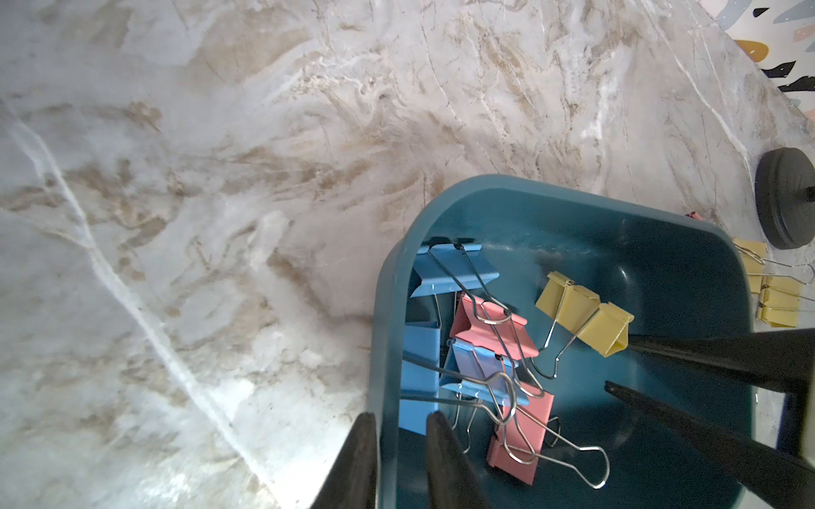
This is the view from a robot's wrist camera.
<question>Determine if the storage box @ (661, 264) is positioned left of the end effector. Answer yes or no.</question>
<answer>No.</answer>
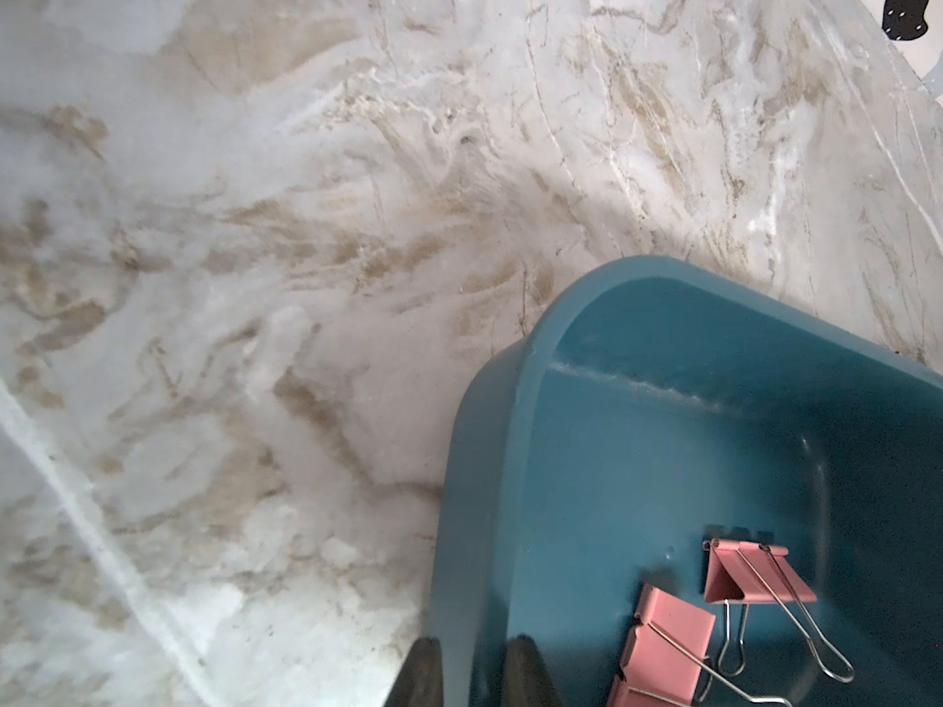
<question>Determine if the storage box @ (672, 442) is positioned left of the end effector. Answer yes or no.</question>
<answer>No.</answer>
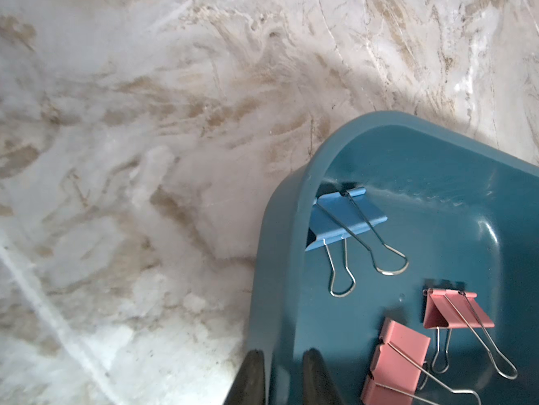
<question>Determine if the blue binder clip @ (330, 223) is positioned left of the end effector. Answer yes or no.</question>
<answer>No.</answer>
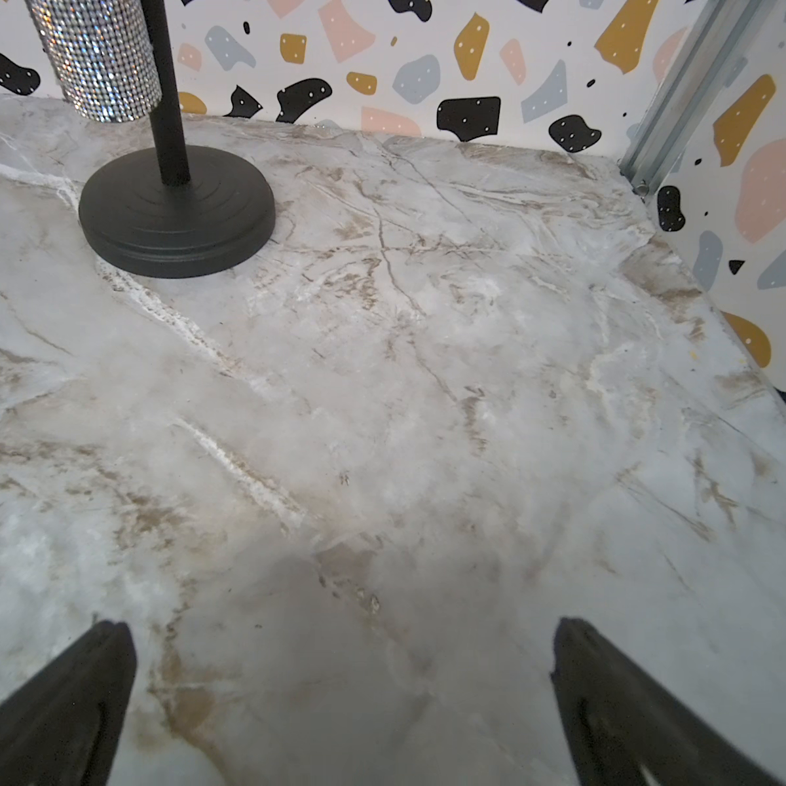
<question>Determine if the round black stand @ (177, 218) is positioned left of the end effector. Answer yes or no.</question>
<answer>Yes.</answer>
